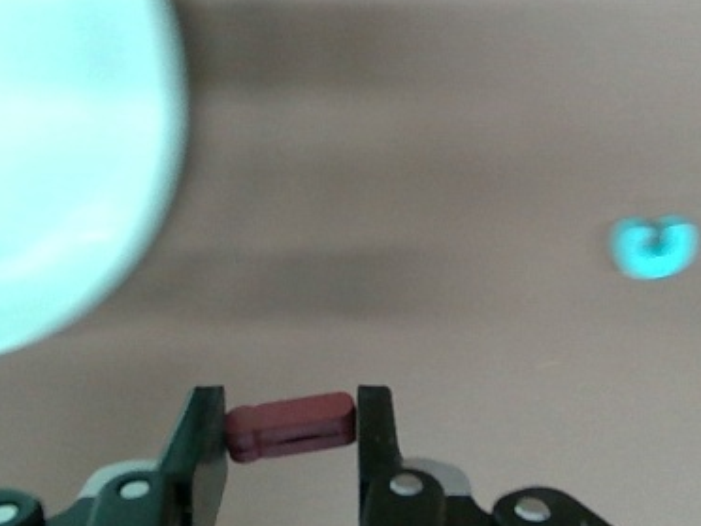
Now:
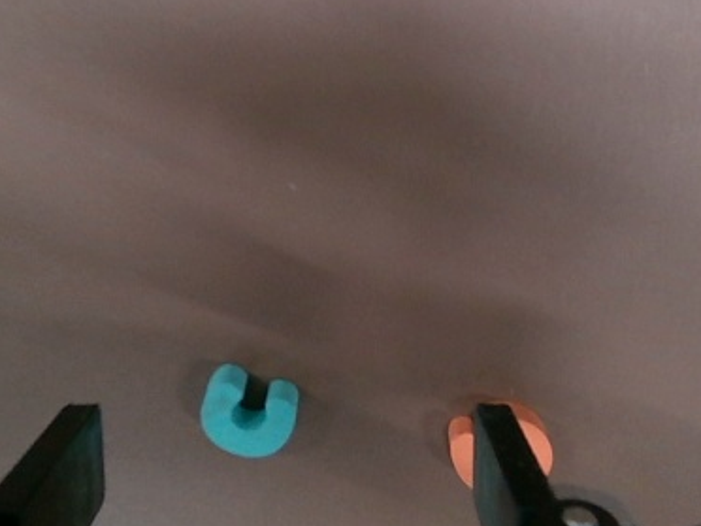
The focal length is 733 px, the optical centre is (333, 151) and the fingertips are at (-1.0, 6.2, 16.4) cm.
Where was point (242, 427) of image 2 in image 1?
[656, 255]
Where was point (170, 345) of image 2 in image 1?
[575, 223]
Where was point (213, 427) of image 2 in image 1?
[632, 265]
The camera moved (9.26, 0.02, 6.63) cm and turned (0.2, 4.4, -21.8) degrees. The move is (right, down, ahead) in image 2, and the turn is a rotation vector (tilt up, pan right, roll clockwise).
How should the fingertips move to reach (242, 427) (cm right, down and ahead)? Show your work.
Same point in image 1: (656, 255)
Lens distortion: small
With the camera's turn undone = (656, 255) rotated by (-0.2, -4.4, 21.8) degrees = (533, 354)
Disparity in x = 533 - 242 = 291 px
Pixels from centre = 533 - 333 = 200 px
Depth = (focal length * move right - pixels from centre * move ahead) / disparity = (733 * 9.26 - 200 * 6.63) / 291 = (6787.58 - 1326) / 291 = 5461.58 / 291 = 18.8 cm
Right of the camera = (x - centre x) * depth / focal length = (242 - 333) * 18.8 / 733 = -2.3 cm
Down from the camera = (y - centre y) * depth / focal length = (427 - 151) * 18.8 / 733 = 7.1 cm
Offset = (right, down, depth) - fingertips = (-2.3, 7.1, 18.8) - (-1.0, 6.2, 16.4) = (-1.3, 0.9, 2.4) cm
Would the fingertips close on that exact spot? no
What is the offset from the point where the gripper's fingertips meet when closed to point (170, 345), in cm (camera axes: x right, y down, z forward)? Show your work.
Same point in image 1: (575, 223)
Lens distortion: small
With the camera's turn undone = (575, 223) rotated by (-0.2, -4.4, 21.8) degrees = (472, 297)
Disparity in x = 472 - 170 = 302 px
Pixels from centre = 472 - 333 = 139 px
Depth = (focal length * move right - pixels from centre * move ahead) / disparity = (733 * 9.26 - 139 * 6.63) / 302 = (6787.58 - 921.57) / 302 = 5866.01 / 302 = 19.4 cm
Right of the camera = (x - centre x) * depth / focal length = (170 - 333) * 19.4 / 733 = -4.3 cm
Down from the camera = (y - centre y) * depth / focal length = (345 - 151) * 19.4 / 733 = 5.1 cm
Offset = (right, down, depth) - fingertips = (-4.3, 5.1, 19.4) - (-1.0, 6.2, 16.4) = (-3.3, -1.1, 3.0) cm
Would the fingertips close on that exact spot? no
